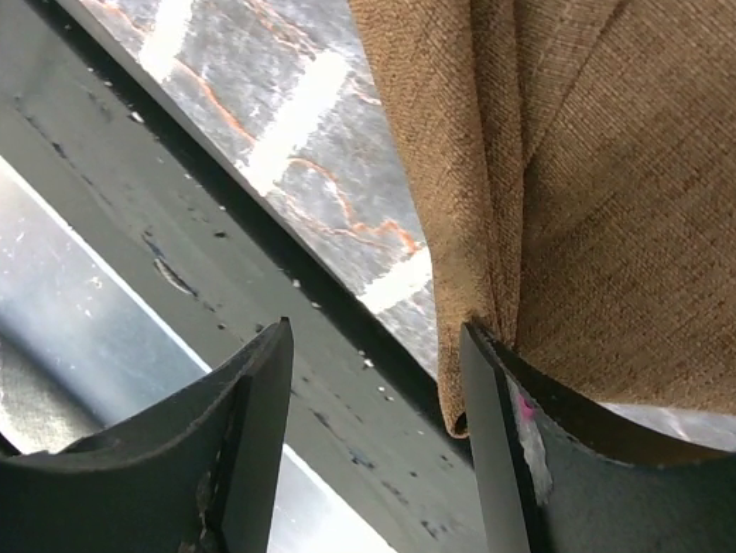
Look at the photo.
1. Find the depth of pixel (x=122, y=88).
0.213 m
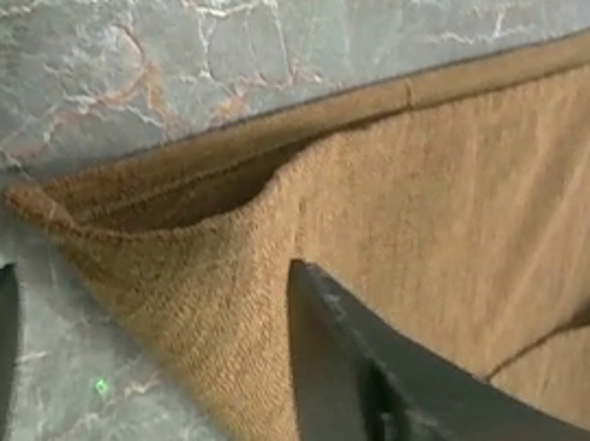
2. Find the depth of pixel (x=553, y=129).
0.391 m
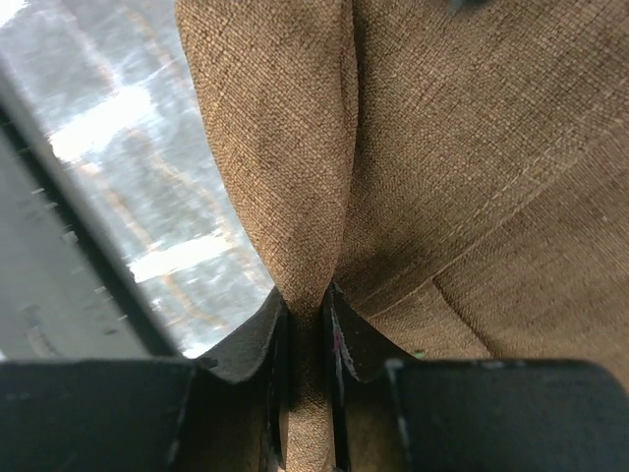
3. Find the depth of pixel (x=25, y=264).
0.200 m
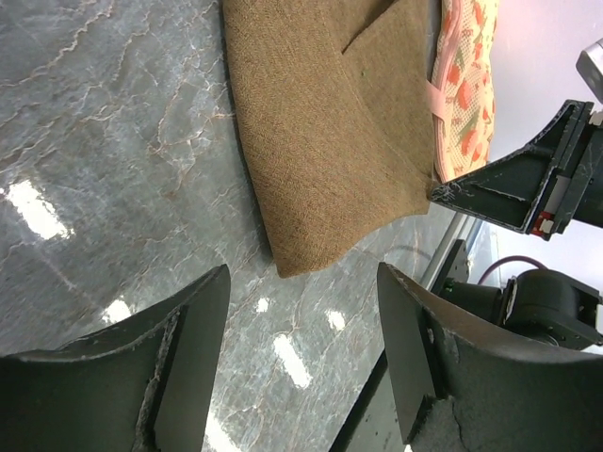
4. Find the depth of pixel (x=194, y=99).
0.171 m
